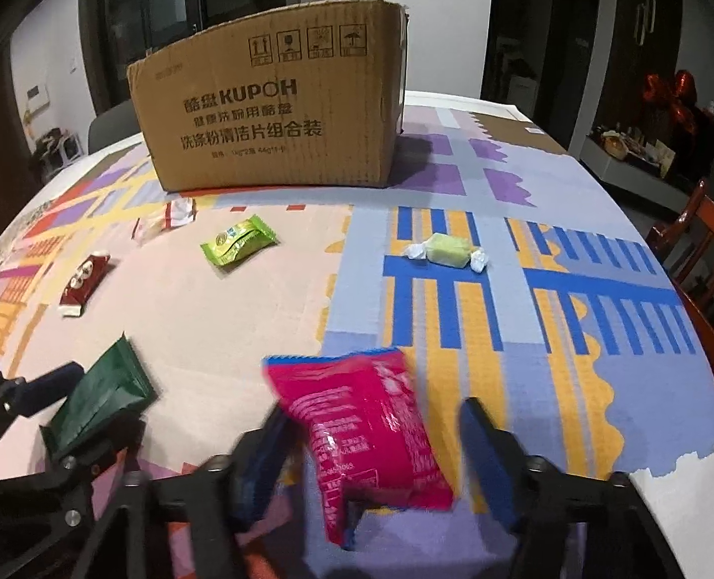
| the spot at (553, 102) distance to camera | 85.5 inches |
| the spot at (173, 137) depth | 8.7 inches |
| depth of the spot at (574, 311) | 5.9 inches |
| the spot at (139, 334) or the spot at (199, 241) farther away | The spot at (199, 241) |
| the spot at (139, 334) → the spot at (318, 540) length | 6.0 inches |
